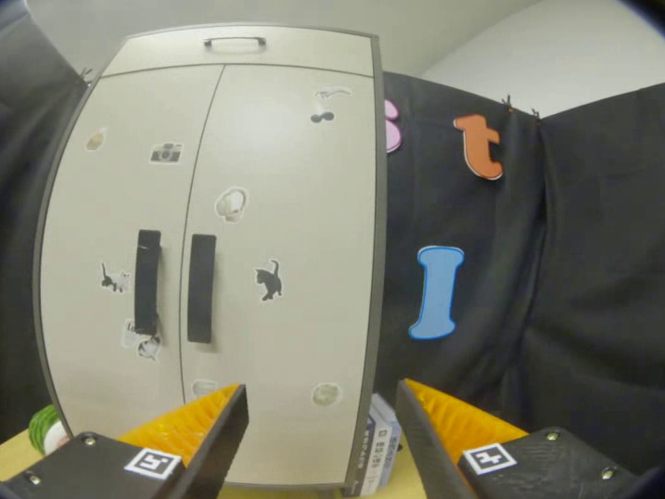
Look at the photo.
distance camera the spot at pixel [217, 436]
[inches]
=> Maybe 3.7 inches.
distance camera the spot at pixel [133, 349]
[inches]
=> Maybe 14.4 inches.
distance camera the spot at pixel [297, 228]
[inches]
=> Maybe 15.4 inches.
